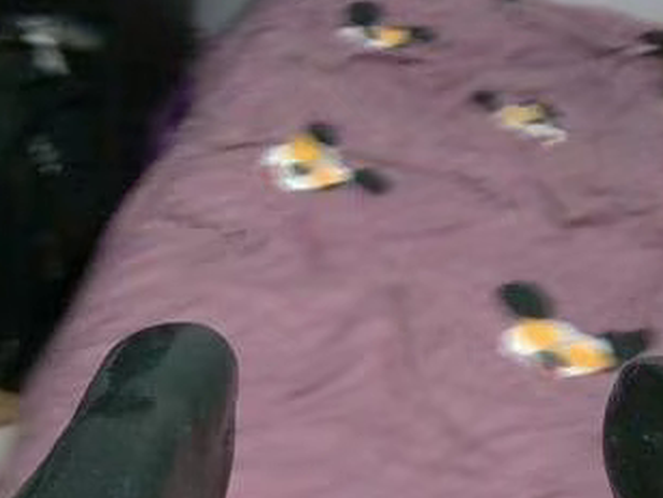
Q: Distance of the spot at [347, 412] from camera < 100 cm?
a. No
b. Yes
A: b
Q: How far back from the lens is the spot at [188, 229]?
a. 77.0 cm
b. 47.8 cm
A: a
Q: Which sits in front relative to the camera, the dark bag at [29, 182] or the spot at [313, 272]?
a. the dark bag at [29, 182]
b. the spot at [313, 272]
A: b
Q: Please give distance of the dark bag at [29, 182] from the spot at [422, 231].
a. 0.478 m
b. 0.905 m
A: a
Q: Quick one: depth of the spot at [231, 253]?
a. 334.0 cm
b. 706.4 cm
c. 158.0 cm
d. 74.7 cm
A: d
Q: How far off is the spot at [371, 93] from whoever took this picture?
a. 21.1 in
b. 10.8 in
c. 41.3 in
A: c
